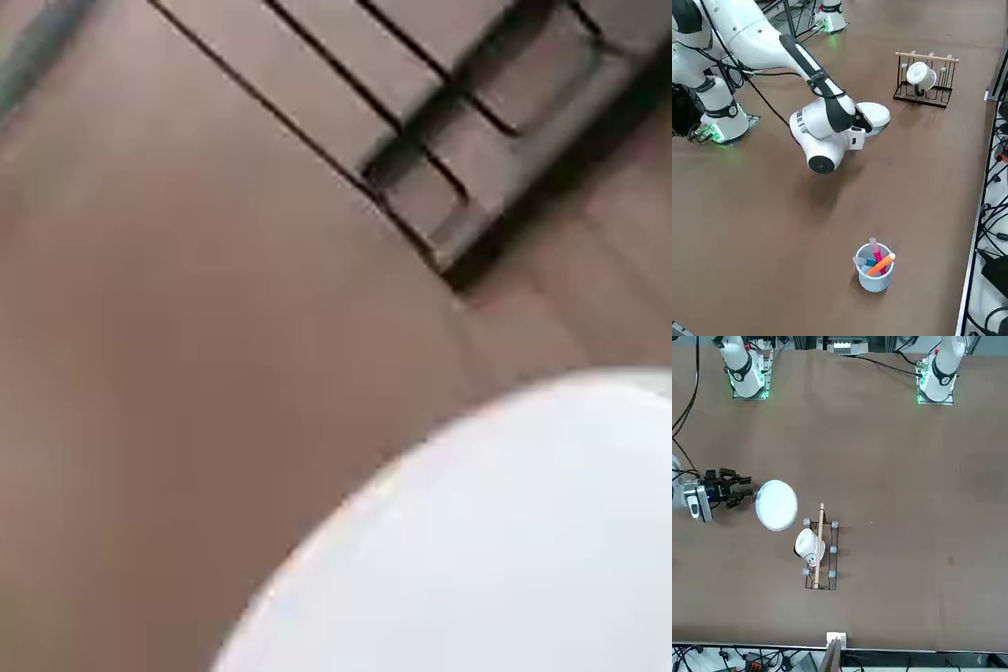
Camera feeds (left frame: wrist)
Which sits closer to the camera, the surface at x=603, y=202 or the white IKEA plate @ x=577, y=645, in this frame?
white IKEA plate @ x=577, y=645
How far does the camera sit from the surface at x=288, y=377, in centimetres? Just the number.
50.3
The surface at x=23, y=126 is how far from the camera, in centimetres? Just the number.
155.9
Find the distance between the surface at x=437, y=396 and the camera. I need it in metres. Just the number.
0.412
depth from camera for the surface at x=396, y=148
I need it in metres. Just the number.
0.545
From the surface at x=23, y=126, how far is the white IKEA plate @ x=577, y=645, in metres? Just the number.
1.425
